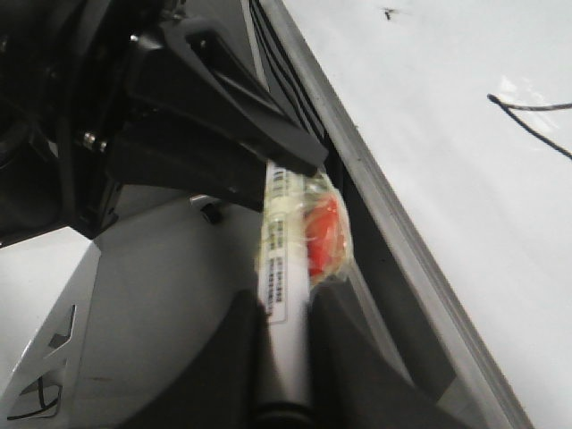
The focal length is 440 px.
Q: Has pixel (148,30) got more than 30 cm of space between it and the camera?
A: no
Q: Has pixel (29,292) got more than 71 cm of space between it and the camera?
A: no
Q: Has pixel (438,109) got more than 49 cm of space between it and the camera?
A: no
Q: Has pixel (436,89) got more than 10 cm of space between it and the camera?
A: yes
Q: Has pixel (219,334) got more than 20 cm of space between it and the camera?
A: no
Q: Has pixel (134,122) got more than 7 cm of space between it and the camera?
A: yes
